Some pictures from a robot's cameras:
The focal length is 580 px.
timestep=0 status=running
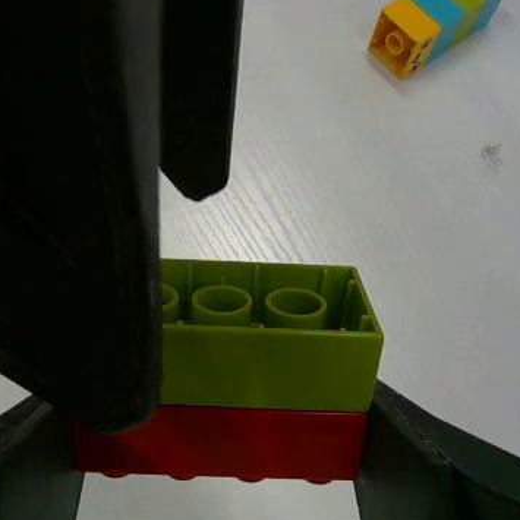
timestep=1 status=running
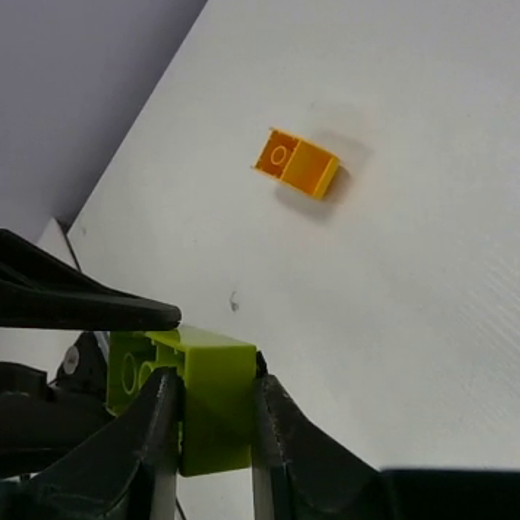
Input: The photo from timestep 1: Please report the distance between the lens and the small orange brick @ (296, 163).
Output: 15.1in
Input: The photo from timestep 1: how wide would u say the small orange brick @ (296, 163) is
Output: 1.2in
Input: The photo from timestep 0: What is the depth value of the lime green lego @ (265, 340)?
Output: 4.5in
